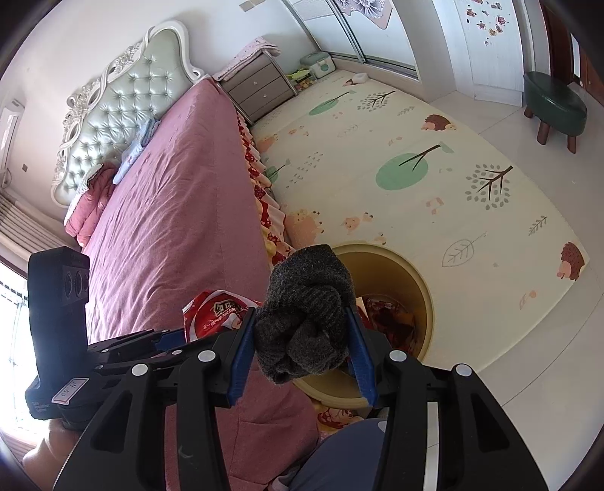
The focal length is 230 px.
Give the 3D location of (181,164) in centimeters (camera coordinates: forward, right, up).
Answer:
(43.9, -26.3, 19.8)

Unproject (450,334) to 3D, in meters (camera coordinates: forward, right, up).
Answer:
(0.474, 0.382, -0.205)

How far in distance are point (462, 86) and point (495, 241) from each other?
84.6 centimetres

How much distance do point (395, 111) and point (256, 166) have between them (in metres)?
0.709

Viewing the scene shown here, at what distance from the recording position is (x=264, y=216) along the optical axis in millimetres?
680

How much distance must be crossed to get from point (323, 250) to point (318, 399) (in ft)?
0.958

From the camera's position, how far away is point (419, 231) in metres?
0.629

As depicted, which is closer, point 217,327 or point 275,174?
point 217,327

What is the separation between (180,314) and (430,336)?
33.7 centimetres

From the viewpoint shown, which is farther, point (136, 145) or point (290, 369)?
point (136, 145)

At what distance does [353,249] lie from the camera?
0.420 meters

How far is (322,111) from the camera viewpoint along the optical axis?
1156mm

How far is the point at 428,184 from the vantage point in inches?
26.35

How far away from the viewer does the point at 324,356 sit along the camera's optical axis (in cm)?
10.4

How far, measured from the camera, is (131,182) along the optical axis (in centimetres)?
76.9

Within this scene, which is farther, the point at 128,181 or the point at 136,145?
the point at 136,145

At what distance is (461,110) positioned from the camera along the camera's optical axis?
0.706 metres
